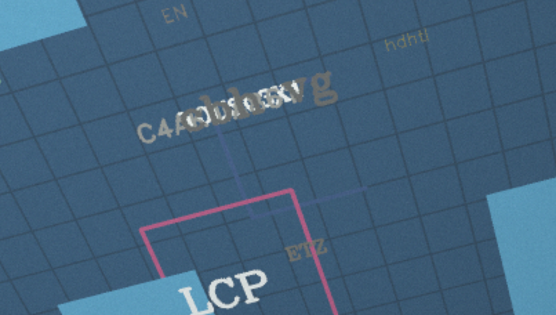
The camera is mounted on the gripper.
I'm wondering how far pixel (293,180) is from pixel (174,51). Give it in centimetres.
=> Somewhere around 11.7 cm.
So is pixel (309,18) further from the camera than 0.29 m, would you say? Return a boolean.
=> true
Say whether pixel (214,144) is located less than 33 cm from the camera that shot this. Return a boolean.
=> false
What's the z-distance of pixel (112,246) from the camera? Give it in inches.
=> Pixel (112,246) sits about 22.6 in away.
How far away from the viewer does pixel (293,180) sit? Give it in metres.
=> Around 0.543 m.
